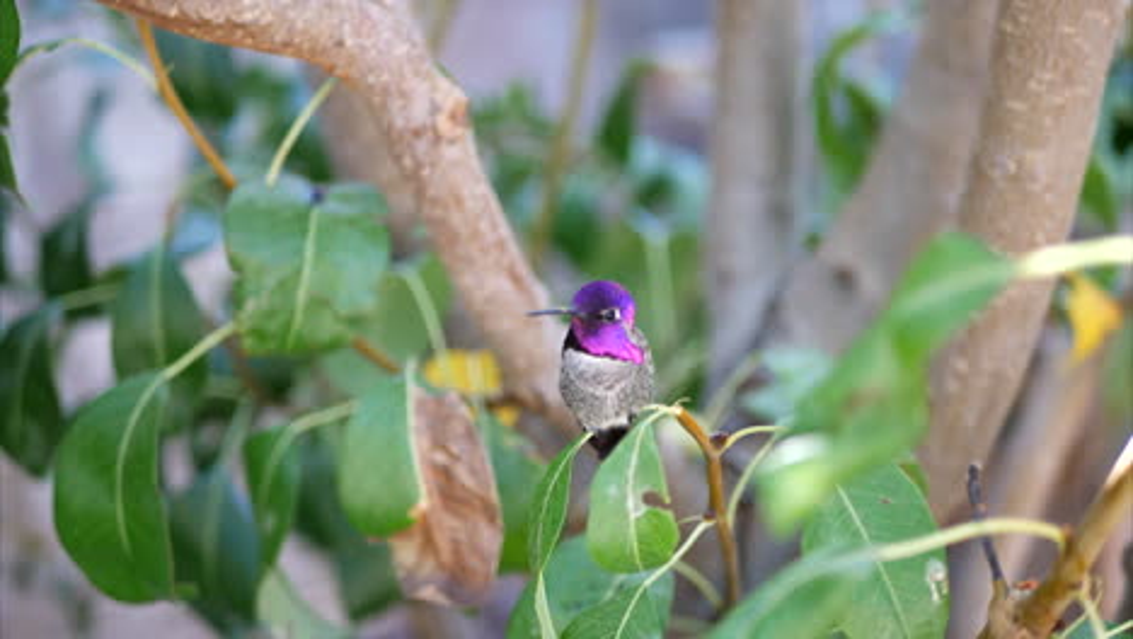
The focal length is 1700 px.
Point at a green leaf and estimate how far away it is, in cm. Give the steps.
Location: (880, 381)
Edge pixels: (771, 524), (981, 245)
Span in the image = √((981 − 771)² + (524 − 245)²) = 349 px
True span ≈ 9.4 cm
Distance = focal length × true span ÷ span in the image = 1700 × 9.4 ÷ 349 = 45.8 cm
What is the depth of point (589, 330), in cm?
55.5
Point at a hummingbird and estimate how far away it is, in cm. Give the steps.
Location: (604, 361)
Edge pixels: (596, 281), (608, 453)
Span in the image = √((608 − 596)² + (453 − 281)²) = 172 px
True span ≈ 5.7 cm
Distance = focal length × true span ÷ span in the image = 1700 × 5.7 ÷ 172 = 56.3 cm
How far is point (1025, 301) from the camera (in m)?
0.764
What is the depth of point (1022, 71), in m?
0.720
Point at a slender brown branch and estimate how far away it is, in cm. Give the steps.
Location: (717, 502)
Edge pixels: (688, 412), (734, 603)
Span in the image = √((734 − 688)² + (603 − 412)²) = 196 px
True span ≈ 6.9 cm
Distance = focal length × true span ÷ span in the image = 1700 × 6.9 ÷ 196 = 59.8 cm
